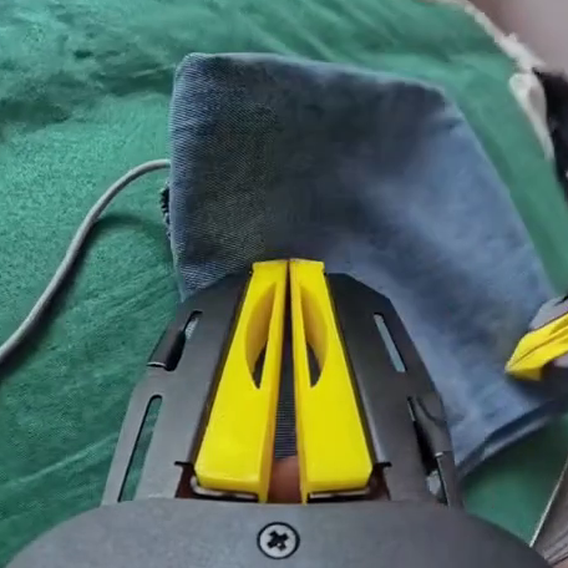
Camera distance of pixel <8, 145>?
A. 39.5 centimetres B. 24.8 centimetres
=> B.
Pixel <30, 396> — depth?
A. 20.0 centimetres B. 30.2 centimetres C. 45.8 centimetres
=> A.
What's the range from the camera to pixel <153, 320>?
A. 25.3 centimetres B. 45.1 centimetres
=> A.
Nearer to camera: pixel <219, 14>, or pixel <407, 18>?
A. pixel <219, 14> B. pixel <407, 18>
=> A.
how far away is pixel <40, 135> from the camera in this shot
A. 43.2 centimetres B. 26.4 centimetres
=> B.
